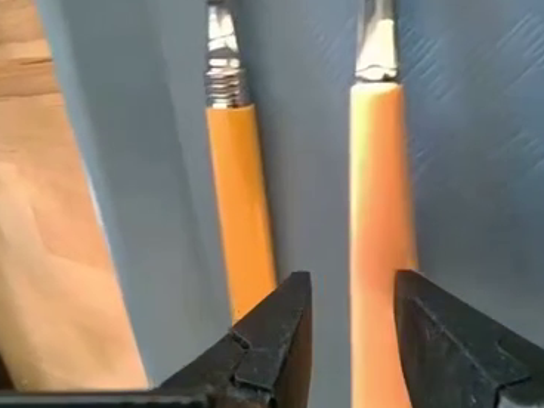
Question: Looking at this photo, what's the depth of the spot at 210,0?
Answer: 0.122 m

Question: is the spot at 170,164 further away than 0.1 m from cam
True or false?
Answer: True

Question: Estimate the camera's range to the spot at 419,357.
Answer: 0.084 m

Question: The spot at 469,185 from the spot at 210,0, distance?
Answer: 0.078 m

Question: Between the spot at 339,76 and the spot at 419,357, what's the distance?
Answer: 0.067 m

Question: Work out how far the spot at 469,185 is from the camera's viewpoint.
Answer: 0.107 m

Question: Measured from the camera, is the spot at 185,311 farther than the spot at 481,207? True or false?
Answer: True

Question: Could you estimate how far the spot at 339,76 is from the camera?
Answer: 0.115 m

